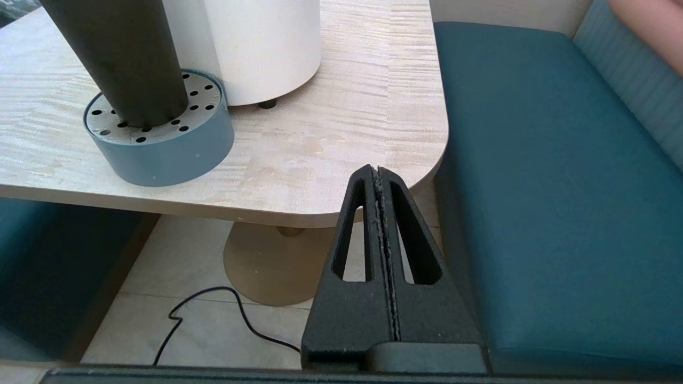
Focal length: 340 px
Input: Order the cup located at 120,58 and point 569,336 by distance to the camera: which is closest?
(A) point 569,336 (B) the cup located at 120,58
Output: (B) the cup located at 120,58
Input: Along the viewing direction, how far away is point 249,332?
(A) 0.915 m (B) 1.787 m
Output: (A) 0.915 m
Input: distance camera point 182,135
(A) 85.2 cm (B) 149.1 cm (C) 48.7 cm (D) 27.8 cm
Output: (D) 27.8 cm
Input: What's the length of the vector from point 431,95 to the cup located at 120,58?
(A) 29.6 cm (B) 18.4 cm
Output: (A) 29.6 cm
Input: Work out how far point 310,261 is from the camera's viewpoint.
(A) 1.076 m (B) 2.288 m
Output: (A) 1.076 m
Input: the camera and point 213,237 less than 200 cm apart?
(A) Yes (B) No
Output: (A) Yes
